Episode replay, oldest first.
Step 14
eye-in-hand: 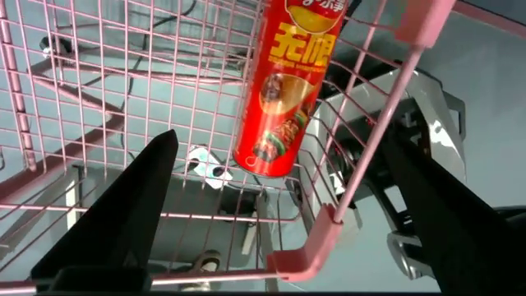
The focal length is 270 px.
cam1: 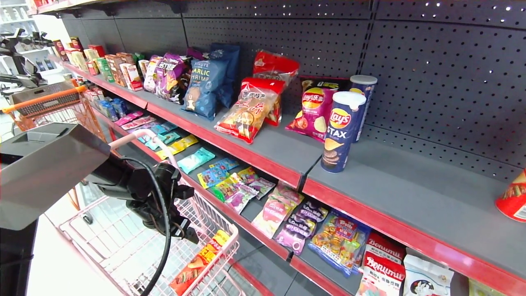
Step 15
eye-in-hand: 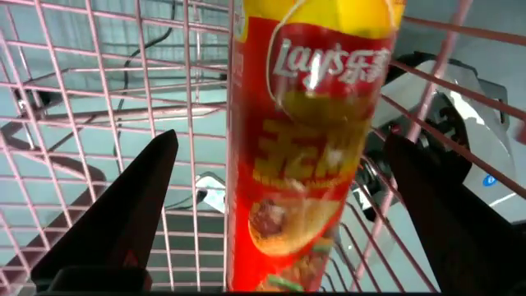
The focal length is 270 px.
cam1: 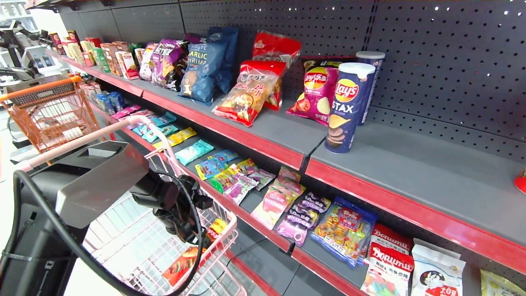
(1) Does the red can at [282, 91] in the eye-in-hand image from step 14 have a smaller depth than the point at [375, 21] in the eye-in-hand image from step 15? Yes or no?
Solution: no
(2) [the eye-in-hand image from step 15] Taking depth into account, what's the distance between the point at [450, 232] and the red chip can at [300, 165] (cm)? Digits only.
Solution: 5.6
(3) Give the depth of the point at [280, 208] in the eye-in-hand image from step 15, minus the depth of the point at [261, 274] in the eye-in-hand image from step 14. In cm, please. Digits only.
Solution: -12.8
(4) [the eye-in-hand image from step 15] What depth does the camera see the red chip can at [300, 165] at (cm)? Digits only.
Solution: 11.3
